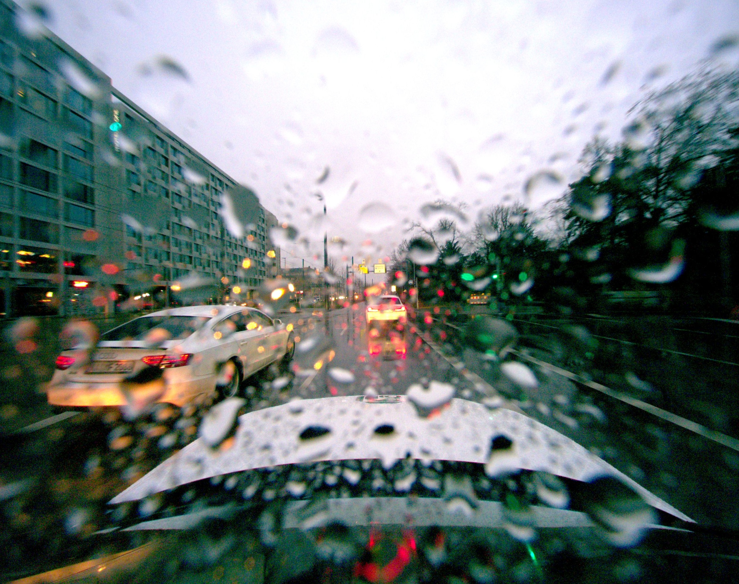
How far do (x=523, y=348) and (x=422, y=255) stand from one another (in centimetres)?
3567

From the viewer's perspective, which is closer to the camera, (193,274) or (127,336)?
(127,336)

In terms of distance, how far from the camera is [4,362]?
2.60 m

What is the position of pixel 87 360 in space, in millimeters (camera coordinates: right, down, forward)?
(-2816, 679, 2711)

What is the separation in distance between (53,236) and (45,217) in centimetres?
229

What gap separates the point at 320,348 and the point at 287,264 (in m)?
10.2

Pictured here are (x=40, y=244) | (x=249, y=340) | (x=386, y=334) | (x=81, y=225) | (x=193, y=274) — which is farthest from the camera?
(x=193, y=274)

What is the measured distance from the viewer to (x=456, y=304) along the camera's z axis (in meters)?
32.4

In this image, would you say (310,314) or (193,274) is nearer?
(310,314)

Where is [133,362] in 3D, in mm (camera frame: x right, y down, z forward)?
(-2419, 709, 2777)

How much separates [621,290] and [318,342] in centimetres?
2426

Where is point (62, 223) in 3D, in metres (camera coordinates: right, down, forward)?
(-39.59, -8.42, 35.02)

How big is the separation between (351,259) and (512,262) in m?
28.6

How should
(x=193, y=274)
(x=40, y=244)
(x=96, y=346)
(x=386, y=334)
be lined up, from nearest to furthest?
(x=96, y=346), (x=386, y=334), (x=40, y=244), (x=193, y=274)

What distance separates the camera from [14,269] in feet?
99.9

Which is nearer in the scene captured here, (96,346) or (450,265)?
(96,346)

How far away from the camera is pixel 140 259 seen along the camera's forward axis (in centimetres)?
4397

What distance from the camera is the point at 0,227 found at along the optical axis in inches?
1163

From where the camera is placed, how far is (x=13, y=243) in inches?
1199

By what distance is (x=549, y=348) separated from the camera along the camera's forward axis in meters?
6.86

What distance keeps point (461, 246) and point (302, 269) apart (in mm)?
26860

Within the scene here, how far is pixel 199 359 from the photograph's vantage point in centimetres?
330

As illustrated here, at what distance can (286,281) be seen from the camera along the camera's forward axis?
30.1 m
